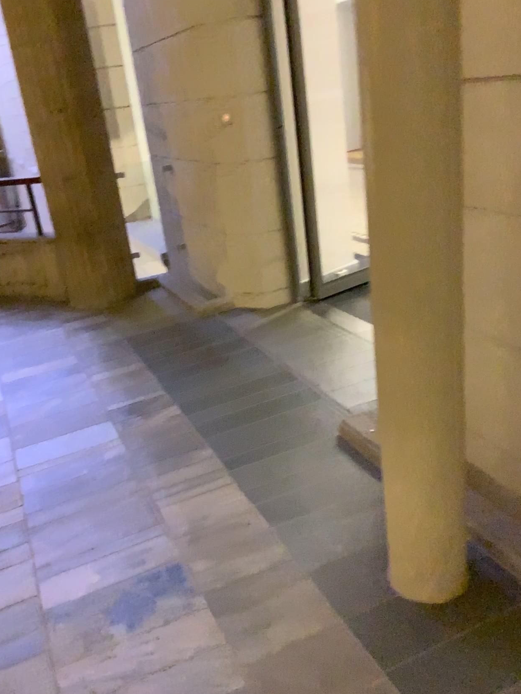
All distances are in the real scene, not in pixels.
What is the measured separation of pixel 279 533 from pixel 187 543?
306 millimetres

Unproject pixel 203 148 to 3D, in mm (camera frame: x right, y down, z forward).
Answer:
(-360, -1253, 4226)

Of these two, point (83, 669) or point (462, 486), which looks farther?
point (462, 486)

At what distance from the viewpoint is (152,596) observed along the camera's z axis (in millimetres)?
2018

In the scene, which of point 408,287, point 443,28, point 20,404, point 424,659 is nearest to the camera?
point 443,28

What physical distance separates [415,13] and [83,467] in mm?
2126

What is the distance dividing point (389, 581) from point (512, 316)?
2.90 feet

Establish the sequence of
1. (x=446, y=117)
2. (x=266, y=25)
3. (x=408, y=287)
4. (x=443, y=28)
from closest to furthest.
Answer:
(x=443, y=28) → (x=446, y=117) → (x=408, y=287) → (x=266, y=25)

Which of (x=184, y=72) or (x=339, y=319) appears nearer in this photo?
(x=339, y=319)

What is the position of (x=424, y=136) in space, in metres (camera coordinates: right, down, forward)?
(0.34, -0.43, 1.39)

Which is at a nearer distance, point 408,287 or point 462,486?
point 408,287

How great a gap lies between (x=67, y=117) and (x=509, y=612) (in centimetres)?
395

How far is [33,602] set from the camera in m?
2.06

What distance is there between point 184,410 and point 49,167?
235 cm

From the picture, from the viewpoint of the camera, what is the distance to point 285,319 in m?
4.15

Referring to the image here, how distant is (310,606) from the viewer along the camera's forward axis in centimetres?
191

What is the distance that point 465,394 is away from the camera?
7.55 feet

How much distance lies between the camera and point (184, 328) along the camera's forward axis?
4.23 meters

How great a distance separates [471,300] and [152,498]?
1337 mm

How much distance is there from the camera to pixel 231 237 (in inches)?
172

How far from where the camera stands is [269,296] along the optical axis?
4379 millimetres

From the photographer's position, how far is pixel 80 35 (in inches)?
171

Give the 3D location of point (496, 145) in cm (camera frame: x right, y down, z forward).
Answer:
(68, -58, 196)
